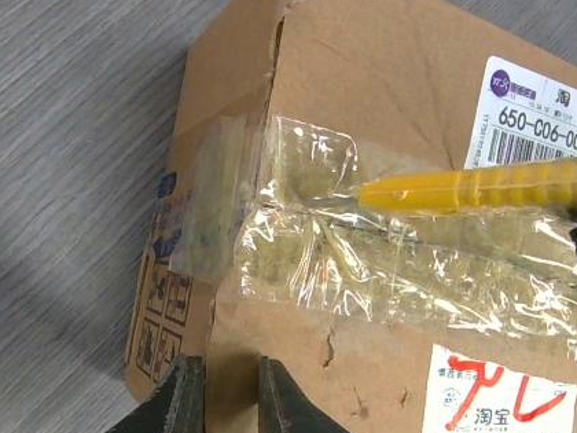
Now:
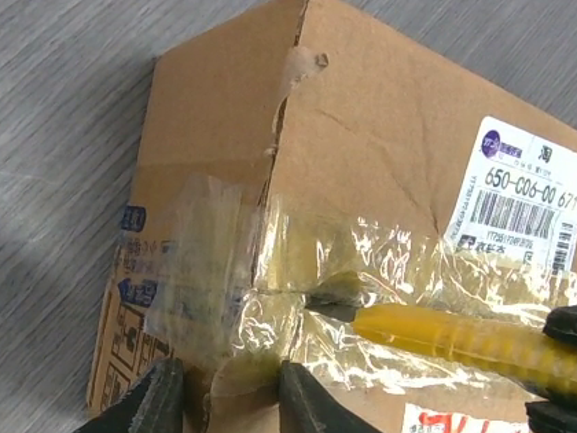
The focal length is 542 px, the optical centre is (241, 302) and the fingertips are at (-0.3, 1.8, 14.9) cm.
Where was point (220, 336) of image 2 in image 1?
[227, 248]
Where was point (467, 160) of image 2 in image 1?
[477, 98]
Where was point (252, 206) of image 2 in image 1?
[254, 127]
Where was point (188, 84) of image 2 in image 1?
[211, 52]
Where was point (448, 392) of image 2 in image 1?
[481, 339]
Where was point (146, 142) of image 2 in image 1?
[180, 115]
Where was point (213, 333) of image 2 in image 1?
[222, 247]
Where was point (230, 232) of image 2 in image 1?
[236, 156]
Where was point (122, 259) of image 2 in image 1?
[158, 222]
